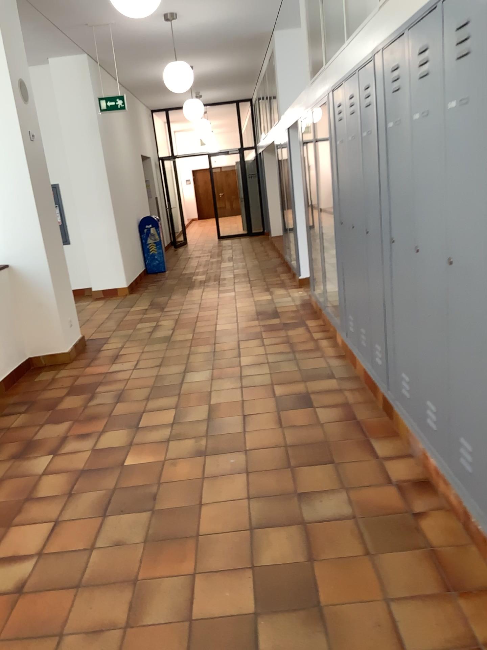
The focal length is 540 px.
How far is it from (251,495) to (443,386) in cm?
111

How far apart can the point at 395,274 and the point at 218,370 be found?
204 cm

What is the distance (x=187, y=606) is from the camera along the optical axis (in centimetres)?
211

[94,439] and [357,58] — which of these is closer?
[357,58]

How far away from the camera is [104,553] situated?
248 cm

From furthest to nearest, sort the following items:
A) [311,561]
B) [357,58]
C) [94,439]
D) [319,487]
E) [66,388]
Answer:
[66,388], [94,439], [357,58], [319,487], [311,561]

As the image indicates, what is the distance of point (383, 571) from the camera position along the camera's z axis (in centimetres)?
218

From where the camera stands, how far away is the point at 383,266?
10.7 feet

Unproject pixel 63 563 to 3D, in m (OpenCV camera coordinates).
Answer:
(-0.81, 1.11, 2.44)

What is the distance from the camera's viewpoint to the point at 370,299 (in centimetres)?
365

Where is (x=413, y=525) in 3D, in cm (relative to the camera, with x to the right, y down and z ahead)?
(77, 93, 243)

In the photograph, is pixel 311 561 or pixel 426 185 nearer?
pixel 311 561

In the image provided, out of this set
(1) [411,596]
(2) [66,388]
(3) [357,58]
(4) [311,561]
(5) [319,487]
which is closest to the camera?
(1) [411,596]

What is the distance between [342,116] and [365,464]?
96.4 inches

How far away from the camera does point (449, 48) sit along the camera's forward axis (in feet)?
6.65

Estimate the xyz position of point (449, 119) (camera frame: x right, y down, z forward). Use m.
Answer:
(0.80, -0.77, 2.11)

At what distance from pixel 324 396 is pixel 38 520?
206cm

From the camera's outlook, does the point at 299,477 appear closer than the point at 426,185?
No

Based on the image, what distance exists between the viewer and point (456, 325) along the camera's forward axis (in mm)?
2238

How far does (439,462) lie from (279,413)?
1.27m

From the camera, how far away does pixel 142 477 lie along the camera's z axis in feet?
10.1

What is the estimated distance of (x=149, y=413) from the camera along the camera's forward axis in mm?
3951

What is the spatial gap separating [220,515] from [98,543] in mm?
586
